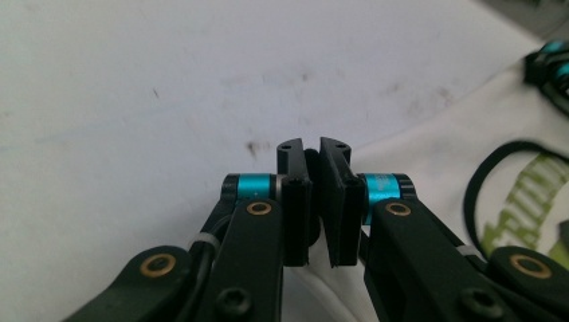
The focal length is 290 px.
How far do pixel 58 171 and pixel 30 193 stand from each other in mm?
12

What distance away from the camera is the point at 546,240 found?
6.58 inches

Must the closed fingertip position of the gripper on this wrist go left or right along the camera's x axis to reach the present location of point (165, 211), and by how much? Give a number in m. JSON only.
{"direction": "left", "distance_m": 0.057}

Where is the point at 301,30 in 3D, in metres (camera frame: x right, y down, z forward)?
(0.014, -0.108, 0.239)

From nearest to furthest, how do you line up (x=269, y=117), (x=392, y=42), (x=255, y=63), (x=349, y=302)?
(x=349, y=302), (x=269, y=117), (x=255, y=63), (x=392, y=42)

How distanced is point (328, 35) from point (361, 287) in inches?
8.02

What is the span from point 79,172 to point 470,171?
216mm

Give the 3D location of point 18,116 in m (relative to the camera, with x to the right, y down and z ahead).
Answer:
(-0.114, -0.019, 0.123)

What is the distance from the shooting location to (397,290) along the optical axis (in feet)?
0.223

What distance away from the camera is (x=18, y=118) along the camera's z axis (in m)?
0.123

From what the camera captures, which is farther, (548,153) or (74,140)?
(548,153)

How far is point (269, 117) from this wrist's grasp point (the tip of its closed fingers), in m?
0.065

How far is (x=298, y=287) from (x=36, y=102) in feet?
0.460

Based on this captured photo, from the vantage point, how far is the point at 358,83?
0.215 m

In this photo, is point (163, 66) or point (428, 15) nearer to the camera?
point (163, 66)

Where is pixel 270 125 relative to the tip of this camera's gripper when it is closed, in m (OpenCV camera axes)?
(-0.018, -0.027, 0.049)

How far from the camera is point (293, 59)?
8.25 inches

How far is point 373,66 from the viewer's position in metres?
0.238

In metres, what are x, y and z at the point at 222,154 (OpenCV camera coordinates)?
(-0.030, -0.003, 0.142)

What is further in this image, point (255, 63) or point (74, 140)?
point (255, 63)

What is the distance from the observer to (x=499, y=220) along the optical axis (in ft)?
0.547

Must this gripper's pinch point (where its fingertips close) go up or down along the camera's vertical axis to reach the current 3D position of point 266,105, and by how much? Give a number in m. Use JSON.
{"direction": "up", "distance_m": 0.040}

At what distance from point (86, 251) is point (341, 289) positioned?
0.096m

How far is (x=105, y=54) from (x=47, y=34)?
31 mm

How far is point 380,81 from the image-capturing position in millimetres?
226

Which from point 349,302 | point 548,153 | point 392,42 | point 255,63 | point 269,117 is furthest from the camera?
point 392,42

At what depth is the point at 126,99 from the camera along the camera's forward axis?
14.5cm
